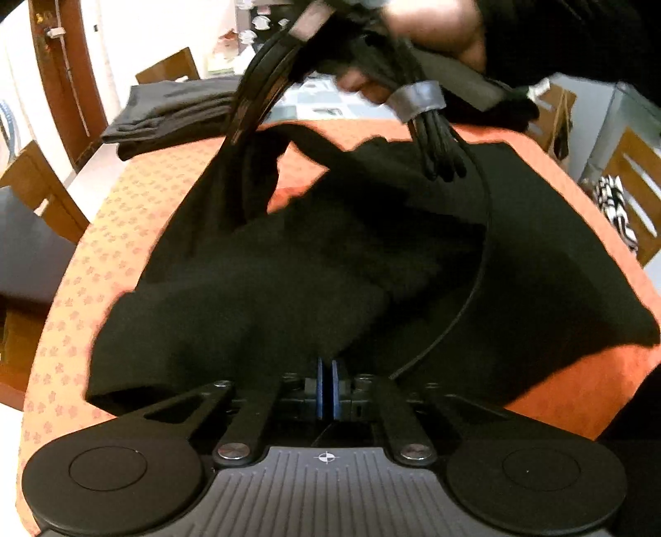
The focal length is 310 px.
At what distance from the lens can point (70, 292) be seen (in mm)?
249

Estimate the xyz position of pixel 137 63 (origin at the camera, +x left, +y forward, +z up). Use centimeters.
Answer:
(72.6, 78.2, 86.5)

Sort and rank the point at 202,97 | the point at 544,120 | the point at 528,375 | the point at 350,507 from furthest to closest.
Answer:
the point at 544,120, the point at 202,97, the point at 528,375, the point at 350,507

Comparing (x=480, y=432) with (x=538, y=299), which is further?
(x=538, y=299)

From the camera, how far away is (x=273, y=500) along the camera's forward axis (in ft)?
0.150

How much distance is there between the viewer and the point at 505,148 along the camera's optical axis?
439 millimetres

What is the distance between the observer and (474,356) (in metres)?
0.212

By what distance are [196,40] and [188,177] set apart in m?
0.903

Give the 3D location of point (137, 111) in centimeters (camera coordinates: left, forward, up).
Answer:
(34.3, 41.7, 32.2)

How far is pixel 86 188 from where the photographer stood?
73.14 inches

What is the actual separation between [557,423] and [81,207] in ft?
8.517

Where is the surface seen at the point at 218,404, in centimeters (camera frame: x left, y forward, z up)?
(3.0, 7.8, -3.2)

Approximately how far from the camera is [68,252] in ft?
1.033

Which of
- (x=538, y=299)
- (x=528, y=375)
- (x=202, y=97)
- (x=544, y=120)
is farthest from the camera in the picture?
(x=544, y=120)

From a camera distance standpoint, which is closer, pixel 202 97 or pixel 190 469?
pixel 190 469

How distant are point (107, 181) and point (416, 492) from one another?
2.652 metres

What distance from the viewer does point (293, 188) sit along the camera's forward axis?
34.9 centimetres

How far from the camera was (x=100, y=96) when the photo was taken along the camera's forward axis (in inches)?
85.74

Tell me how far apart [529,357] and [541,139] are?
3.586 feet

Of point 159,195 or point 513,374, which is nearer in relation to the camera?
point 513,374

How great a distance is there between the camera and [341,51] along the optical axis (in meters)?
0.134

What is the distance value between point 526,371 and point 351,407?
19.0 centimetres

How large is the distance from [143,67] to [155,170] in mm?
907
